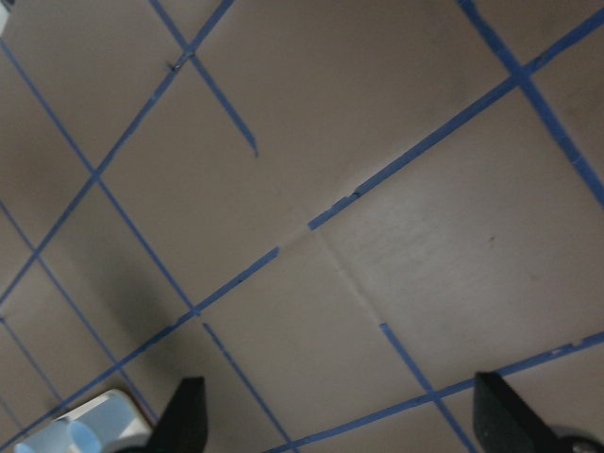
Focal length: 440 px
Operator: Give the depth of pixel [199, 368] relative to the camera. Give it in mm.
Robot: 664
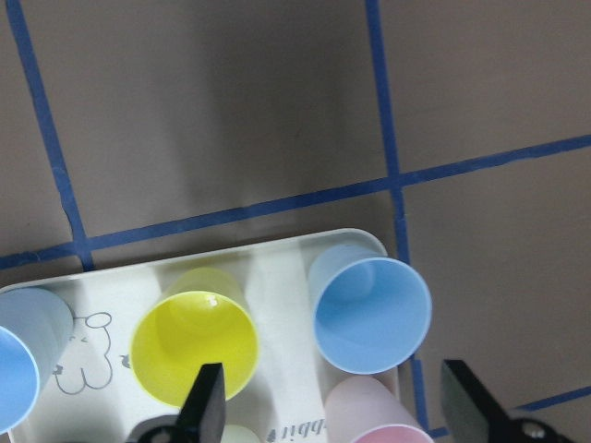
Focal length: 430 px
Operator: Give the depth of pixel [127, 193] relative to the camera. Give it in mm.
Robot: 310
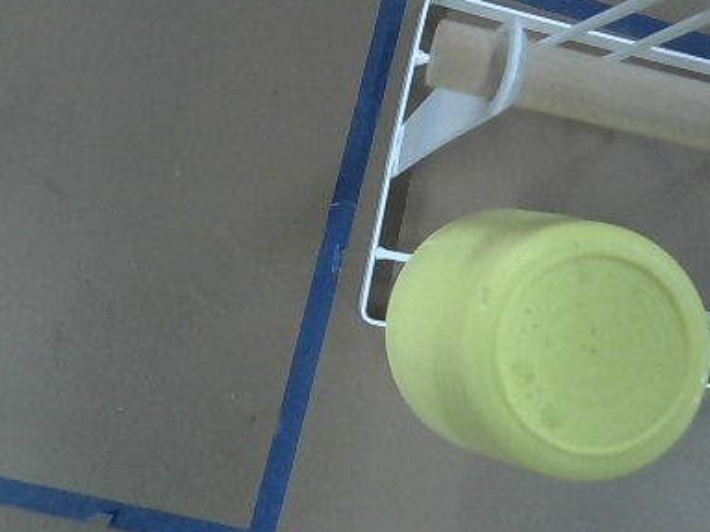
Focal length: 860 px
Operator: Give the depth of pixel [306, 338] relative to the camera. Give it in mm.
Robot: 338
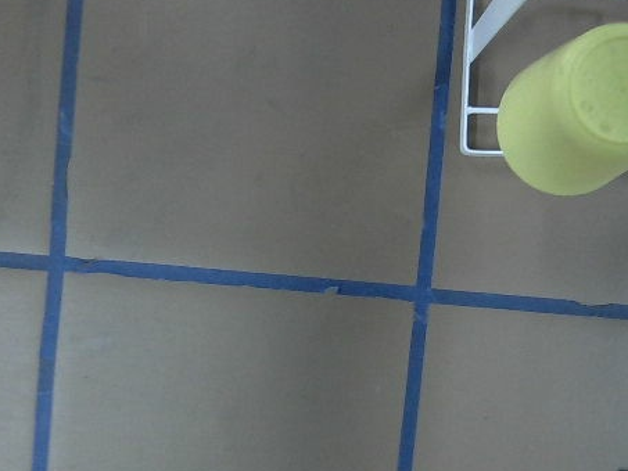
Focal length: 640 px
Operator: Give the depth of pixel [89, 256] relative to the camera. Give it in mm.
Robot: 430
